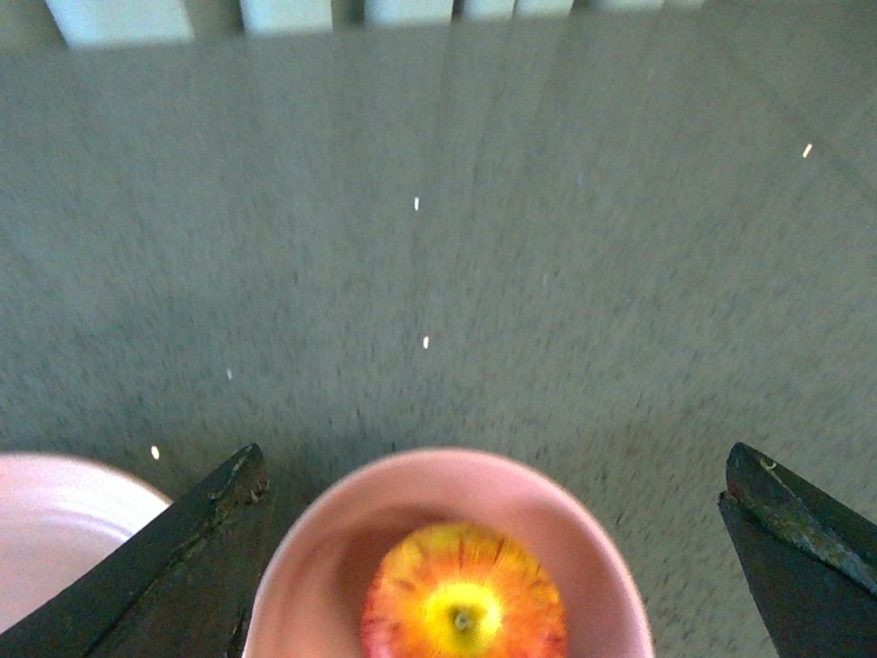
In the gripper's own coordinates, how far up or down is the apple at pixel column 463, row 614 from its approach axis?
down by 89 millimeters
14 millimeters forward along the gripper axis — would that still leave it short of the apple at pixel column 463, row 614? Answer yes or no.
yes
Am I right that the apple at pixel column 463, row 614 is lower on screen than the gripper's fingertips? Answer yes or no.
yes
